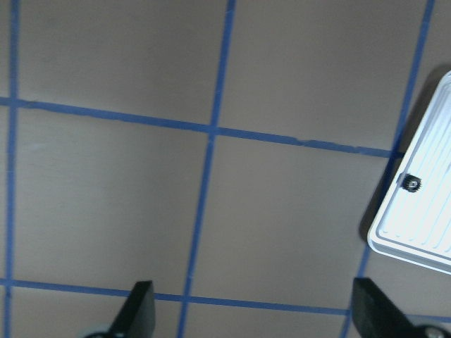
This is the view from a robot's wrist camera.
Would the gripper have to move left or right to meet the small dark toothed bearing gear?
Answer:
right
Along the approach direction, how far must the gripper still advance to reach the small dark toothed bearing gear?
Answer:
approximately 27.8 cm
